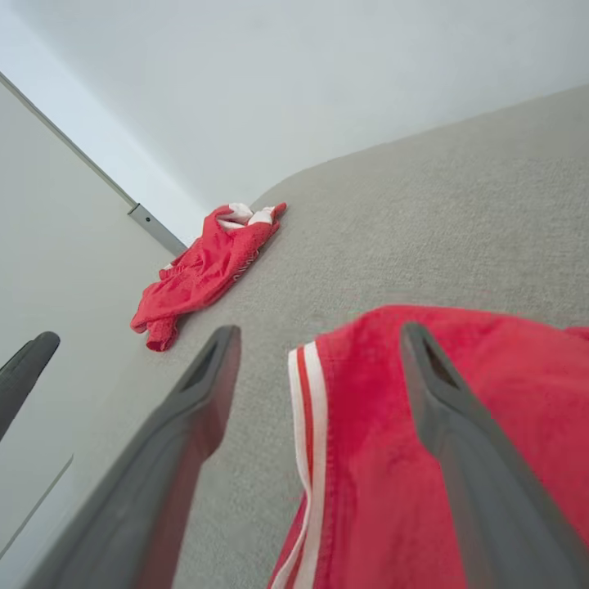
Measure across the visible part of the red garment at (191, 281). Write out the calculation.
Actual size ≈ 17.1 cm
Opposite edges: (149, 331), (253, 212)
Apparent size = sqrt((253 - 149)^2 + (331 - 212)^2) = 158 px
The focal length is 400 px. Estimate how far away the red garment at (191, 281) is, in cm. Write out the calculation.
Depth = focal length * actual size / apparent size = 400 * 17.1 / 158 = 43.3 cm
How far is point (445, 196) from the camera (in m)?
0.29
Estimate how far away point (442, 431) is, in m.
0.08
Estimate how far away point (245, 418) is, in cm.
26.8
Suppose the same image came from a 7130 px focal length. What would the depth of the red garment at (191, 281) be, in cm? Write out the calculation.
Depth = focal length * actual size / apparent size = 7130 * 17.1 / 158 = 771.7 cm
